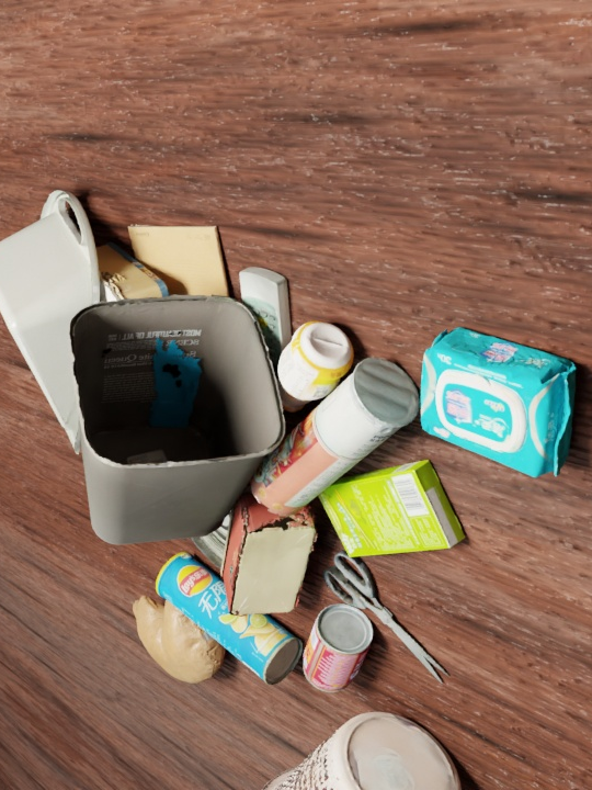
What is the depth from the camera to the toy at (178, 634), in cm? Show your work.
Edges: (132, 605), (213, 675)
Actual size across the view ~ 15.8 cm
Size in the image = sqrt((213 - 132)**2 + (675 - 605)**2) = 107 px
Focal length ~ 1010 px
Distance = focal length * actual size / size in the image = 1010 * 15.8 / 107 = 149.1 cm
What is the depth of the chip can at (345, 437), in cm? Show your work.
Edges: (267, 509), (405, 372)
Actual size across the view ~ 19.2 cm
Size in the image = sqrt((405 - 267)**2 + (509 - 372)**2) = 194 px
Distance = focal length * actual size / size in the image = 1010 * 19.2 / 194 = 100.0 cm
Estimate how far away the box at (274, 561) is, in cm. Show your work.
Edges: (250, 493), (250, 614)
Actual size across the view ~ 13.7 cm
Size in the image = 614 - 493 = 121 px
Distance = focal length * actual size / size in the image = 1010 * 13.7 / 121 = 114.4 cm
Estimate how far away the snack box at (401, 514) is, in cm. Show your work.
Edges: (333, 528), (449, 499)
Actual size across the view ~ 12.0 cm
Size in the image = sqrt((449 - 333)**2 + (528 - 499)**2) = 120 px
Distance = focal length * actual size / size in the image = 1010 * 12.0 / 120 = 101.0 cm
